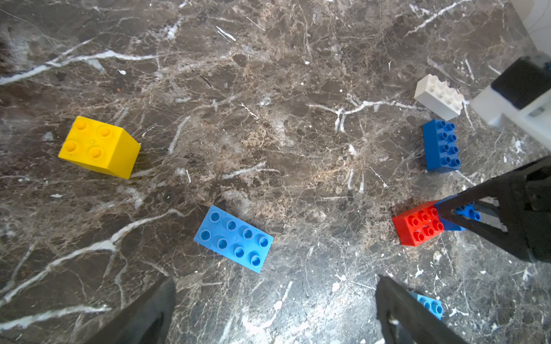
the surface at <306, 20> distance from lens	27.9 centimeters
distance camera to the surface at <70, 54>	19.3 centimeters
depth at the light blue brick at <233, 238>	17.6 centimeters
depth at the surface at <77, 250>	16.3 centimeters
relative depth the surface at <454, 164> wrt the surface at <124, 10>	4.6 centimeters
distance from the light blue brick at <233, 238> to the surface at <306, 20>	28.1 centimeters
camera range to the surface at <408, 28>	33.1 centimeters
